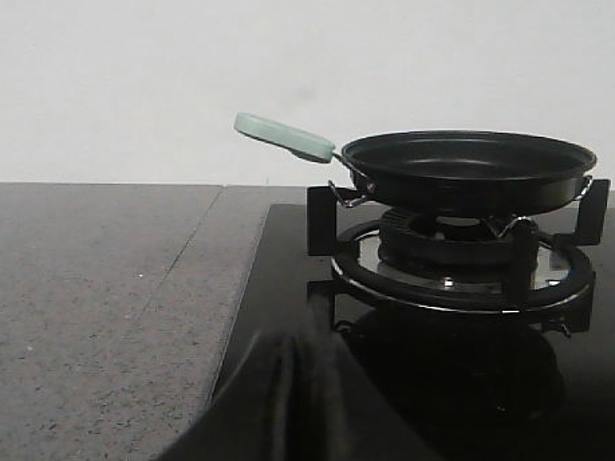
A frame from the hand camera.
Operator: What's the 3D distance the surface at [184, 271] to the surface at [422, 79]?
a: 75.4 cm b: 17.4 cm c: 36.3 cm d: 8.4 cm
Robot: c
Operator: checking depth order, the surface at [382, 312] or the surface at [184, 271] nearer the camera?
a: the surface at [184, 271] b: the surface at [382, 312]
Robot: b
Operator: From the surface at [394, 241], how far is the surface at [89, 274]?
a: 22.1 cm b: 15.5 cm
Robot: a
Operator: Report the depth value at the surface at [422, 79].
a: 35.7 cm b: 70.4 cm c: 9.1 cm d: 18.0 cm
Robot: b
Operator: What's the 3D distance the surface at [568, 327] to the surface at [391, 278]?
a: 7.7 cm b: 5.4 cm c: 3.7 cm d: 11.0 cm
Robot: d
